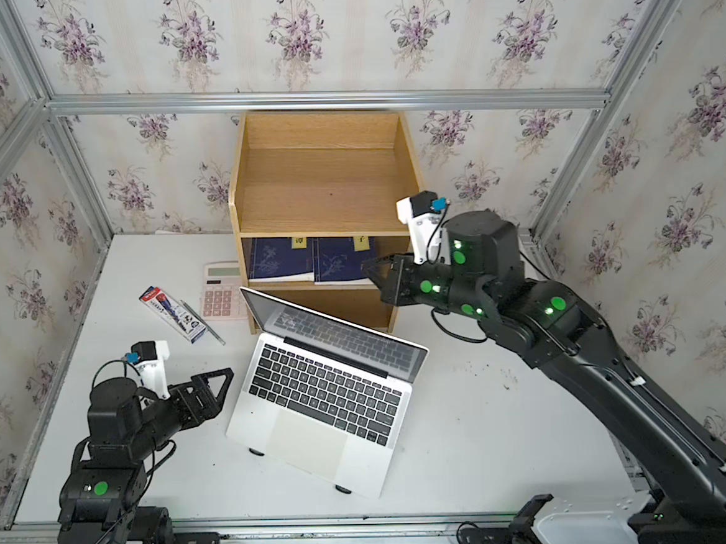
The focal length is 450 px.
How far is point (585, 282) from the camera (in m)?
1.10
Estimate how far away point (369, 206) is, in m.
0.83
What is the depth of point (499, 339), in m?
0.48
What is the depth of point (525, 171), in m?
1.14
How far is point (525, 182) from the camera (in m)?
1.17
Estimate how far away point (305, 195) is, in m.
0.85
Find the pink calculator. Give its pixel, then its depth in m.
(224, 297), 1.069 m
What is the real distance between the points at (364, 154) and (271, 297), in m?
0.41
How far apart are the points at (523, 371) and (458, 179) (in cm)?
49.8
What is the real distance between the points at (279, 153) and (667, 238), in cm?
77.1
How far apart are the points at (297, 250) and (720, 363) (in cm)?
76.5
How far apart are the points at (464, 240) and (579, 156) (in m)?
0.80
